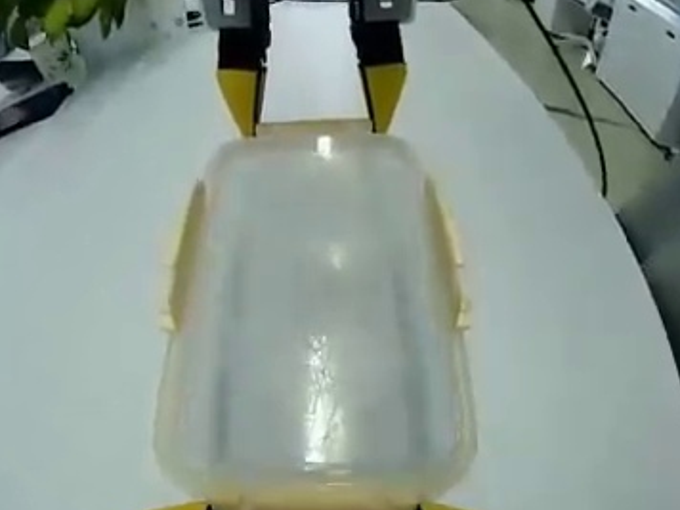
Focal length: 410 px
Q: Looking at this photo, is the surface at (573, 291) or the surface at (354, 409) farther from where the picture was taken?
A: surface at (573, 291)
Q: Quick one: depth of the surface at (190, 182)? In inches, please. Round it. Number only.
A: 12
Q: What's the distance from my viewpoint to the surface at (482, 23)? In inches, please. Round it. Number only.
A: 118
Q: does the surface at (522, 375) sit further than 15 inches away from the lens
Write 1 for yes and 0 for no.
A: 0
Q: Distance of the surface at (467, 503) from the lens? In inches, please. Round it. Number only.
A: 6
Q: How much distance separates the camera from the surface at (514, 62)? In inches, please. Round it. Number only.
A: 98
